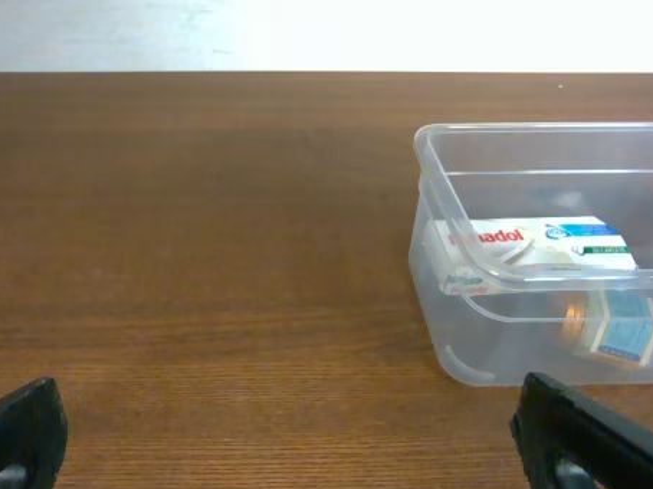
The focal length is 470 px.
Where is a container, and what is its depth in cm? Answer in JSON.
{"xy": [426, 192], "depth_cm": 26.0}
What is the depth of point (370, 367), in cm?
27.0
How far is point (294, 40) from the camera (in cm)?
57.9
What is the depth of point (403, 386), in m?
0.262
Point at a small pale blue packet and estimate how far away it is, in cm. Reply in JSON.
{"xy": [623, 328], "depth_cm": 22.8}
